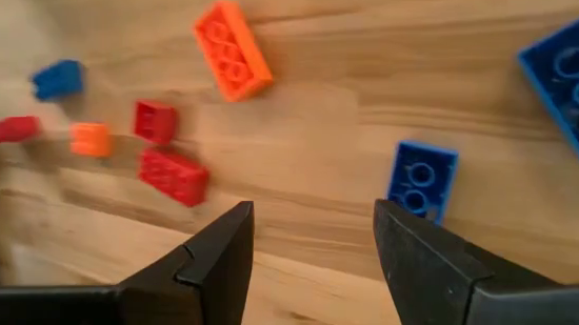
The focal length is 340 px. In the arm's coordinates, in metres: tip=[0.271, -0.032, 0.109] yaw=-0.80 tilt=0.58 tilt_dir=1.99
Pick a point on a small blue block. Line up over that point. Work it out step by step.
Small blue block: at (424, 166)
Where the gripper would land: (402, 159)
Error right in the picture ≈ 0.013 m
Error up in the picture ≈ -0.003 m
Picture right, in the arm's axes = (cos(yaw), sin(yaw)) = (cos(-0.80), sin(-0.80)) = (0.697, -0.717)
Picture up, in the arm's axes = (-sin(yaw), cos(yaw)) = (0.717, 0.697)
Move = error right × picture right + error up × picture up = 0.013 × (0.697, -0.717) + (-0.003) × (0.717, 0.697) = (0.007, -0.011) m
Target = tip + move = (0.271, -0.032) + (0.007, -0.011) = (0.278, -0.043) m
Length of the move = √(0.007² + (-0.011)²) = 0.013 m
Lined up already (within 0.02 m)? 0.013 < 0.02, so yes
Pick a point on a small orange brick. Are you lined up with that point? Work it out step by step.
Small orange brick: at (91, 143)
Where the gripper would land: (402, 159)
Error right in the picture ≈ -0.297 m
Error up in the picture ≈ -0.009 m, after correcting for the viewing angle (in raw pixels, the point is above the landing spot)
Picture right, in the arm's axes = (cos(yaw), sin(yaw)) = (cos(-0.80), sin(-0.80)) = (0.697, -0.717)
Picture up, in the arm's axes = (-sin(yaw), cos(yaw)) = (0.717, 0.697)
Move = error right × picture right + error up × picture up = -0.297 × (0.697, -0.717) + (-0.009) × (0.717, 0.697) = (-0.213, 0.207) m
Target = tip + move = (0.271, -0.032) + (-0.213, 0.207) = (0.058, 0.175) m
Length of the move = √((-0.213)² + 0.207²) = 0.297 m
Lined up (within 0.02 m)? 0.297 ≥ 0.02, so no
